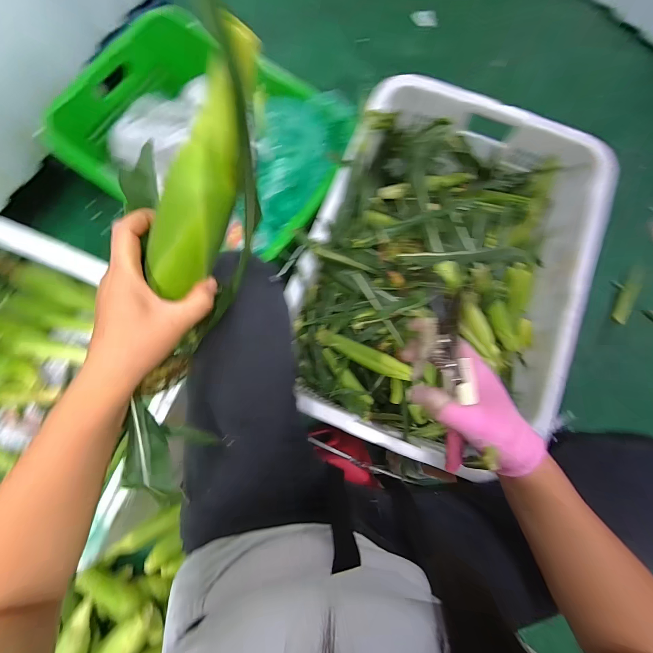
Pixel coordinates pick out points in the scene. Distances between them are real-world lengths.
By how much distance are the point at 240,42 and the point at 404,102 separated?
50.6 centimetres

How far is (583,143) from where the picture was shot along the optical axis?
56.5 cm

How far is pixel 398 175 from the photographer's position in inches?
27.46

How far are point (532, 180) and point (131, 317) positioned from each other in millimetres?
797

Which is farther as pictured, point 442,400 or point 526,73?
point 526,73

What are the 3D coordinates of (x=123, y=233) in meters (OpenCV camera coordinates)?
(-0.168, -0.077, 0.249)

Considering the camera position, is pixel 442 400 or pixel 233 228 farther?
pixel 233 228

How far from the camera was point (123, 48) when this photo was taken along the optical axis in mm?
685

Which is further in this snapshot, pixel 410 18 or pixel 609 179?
pixel 410 18

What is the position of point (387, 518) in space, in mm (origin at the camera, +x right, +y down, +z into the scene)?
(86, 269, 422)

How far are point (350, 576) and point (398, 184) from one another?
716 millimetres

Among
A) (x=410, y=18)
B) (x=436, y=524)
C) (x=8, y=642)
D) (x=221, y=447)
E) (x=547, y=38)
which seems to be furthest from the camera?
(x=547, y=38)

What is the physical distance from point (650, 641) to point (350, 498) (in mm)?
303

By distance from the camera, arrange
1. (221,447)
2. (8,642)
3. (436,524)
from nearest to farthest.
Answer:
(8,642) → (221,447) → (436,524)

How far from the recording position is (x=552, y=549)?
0.291 metres

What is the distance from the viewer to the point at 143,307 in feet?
0.840

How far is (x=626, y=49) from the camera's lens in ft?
3.716

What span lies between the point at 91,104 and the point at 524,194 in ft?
3.341

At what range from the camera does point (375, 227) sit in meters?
0.582

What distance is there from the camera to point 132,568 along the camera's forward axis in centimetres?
73.7

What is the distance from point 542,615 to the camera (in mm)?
344

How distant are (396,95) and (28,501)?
76.6 cm

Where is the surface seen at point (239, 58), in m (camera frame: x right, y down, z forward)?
(-0.057, -0.176, 0.198)
